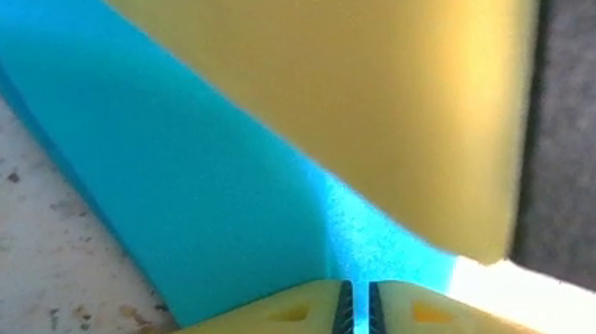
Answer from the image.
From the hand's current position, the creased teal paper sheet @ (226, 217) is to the left.
